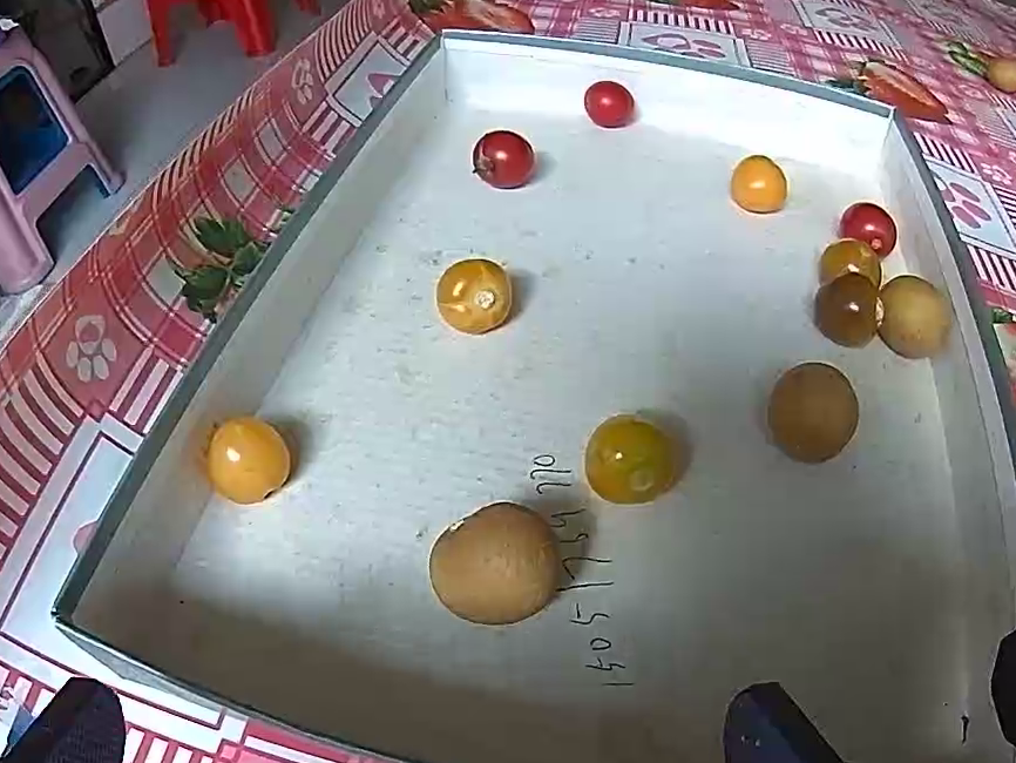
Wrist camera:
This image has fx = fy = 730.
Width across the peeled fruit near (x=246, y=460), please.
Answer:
2.1 cm
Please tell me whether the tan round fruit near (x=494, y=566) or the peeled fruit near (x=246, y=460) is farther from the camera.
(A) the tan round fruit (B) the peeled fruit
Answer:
(B)
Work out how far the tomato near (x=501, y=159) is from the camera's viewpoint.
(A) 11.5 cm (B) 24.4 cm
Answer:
(B)
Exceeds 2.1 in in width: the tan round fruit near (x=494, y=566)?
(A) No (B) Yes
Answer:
(A)
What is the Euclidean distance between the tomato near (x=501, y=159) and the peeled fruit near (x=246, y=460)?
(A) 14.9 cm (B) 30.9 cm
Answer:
(A)
